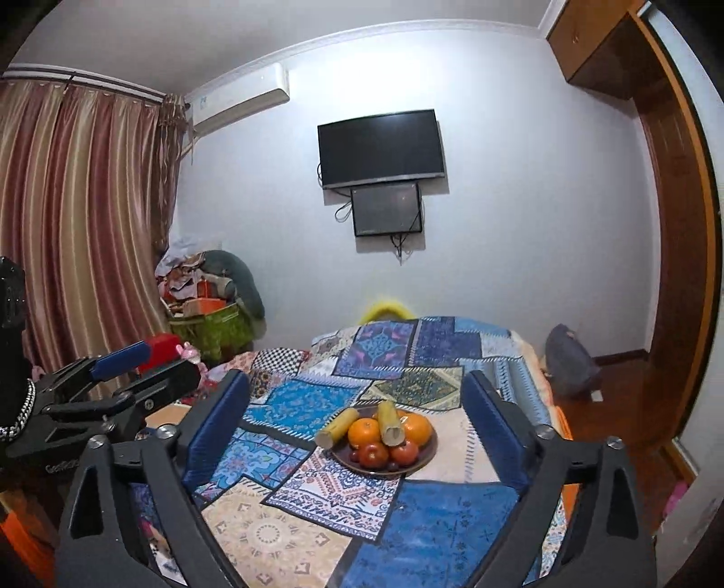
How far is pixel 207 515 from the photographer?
0.27 meters

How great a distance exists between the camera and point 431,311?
1.68m

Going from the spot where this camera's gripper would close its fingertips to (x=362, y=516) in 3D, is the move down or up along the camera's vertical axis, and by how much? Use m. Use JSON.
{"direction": "down", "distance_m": 0.258}

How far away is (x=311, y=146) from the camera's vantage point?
5.316 ft

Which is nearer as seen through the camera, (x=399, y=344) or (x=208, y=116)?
(x=399, y=344)

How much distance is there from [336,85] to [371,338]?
5.519ft

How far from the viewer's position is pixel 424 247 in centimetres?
159.9

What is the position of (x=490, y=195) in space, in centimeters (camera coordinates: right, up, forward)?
(80.2, 61.9, 142.6)

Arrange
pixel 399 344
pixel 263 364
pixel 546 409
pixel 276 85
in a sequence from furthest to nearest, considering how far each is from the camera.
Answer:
pixel 276 85 > pixel 263 364 > pixel 399 344 > pixel 546 409

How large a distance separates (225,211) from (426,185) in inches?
56.51

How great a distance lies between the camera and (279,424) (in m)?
0.53

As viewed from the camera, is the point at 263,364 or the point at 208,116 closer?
the point at 263,364

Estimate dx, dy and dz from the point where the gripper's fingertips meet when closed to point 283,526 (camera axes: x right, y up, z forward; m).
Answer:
(-0.092, -0.257, 0.138)

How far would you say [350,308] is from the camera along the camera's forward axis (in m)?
1.80

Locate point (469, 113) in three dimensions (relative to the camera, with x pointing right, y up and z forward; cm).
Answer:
(70.6, 114.8, 132.9)

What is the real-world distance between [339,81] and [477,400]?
2044mm

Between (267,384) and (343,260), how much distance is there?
92.6cm

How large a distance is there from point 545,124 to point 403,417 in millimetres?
1896

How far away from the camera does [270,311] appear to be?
1.94m

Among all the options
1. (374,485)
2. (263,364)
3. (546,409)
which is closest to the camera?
(374,485)

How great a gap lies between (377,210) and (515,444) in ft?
5.15

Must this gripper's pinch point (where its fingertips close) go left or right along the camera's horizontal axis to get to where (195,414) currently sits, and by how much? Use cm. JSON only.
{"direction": "left", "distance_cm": 6.0}

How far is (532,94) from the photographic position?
3.825 feet

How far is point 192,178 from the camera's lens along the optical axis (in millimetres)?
1890

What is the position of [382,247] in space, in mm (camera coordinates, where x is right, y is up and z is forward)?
(170, 320, 1662)

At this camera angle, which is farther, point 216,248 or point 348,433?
point 216,248

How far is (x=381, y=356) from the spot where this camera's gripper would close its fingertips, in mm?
712
